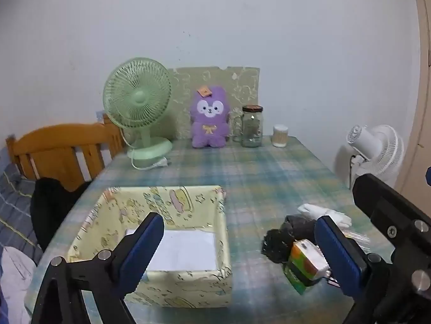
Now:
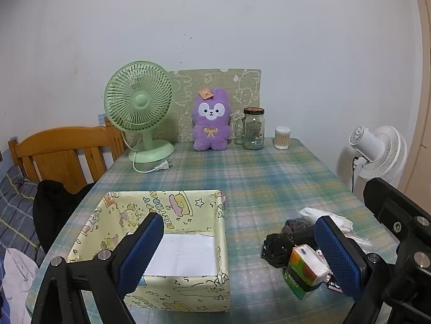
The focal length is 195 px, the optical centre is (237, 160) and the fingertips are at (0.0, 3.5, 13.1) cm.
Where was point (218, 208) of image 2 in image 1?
[219, 203]
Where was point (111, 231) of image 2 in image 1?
[111, 227]
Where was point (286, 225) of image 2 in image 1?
[286, 221]
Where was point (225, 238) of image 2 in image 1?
[227, 233]
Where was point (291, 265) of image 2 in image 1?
[291, 260]
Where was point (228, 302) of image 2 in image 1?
[229, 298]
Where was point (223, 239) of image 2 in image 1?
[225, 234]
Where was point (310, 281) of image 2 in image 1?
[311, 275]
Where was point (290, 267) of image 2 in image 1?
[291, 262]
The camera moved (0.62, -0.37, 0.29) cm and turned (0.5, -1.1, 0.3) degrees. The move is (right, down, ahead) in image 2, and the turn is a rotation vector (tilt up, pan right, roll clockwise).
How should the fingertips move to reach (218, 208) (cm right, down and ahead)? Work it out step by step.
In image 1: (219, 203)
Lens distortion: small
With the camera's turn undone = (219, 203) rotated by (-0.5, 1.1, -0.3) degrees = (223, 205)
Parallax in x = 223 - 218 = 5 px, too small to triangulate
Depth by eye ~ 25.8 cm
Right of the camera ~ -2.6 cm
Down from the camera ~ 6.5 cm
From the fingertips = (right, down, depth) - fingertips = (-2.6, 6.5, 25.8) - (0.0, 3.5, 13.1) = (-2.6, 3.0, 12.7) cm
Would the fingertips close on that exact spot? no
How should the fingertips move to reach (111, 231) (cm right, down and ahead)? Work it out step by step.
In image 1: (111, 227)
Lens distortion: too large to triangulate
Depth by eye ~ 25.6 cm
Right of the camera ~ -20.7 cm
Down from the camera ~ 11.6 cm
From the fingertips = (right, down, depth) - fingertips = (-20.7, 11.6, 25.6) - (0.0, 3.5, 13.1) = (-20.7, 8.1, 12.5) cm
Would the fingertips close on that exact spot? no
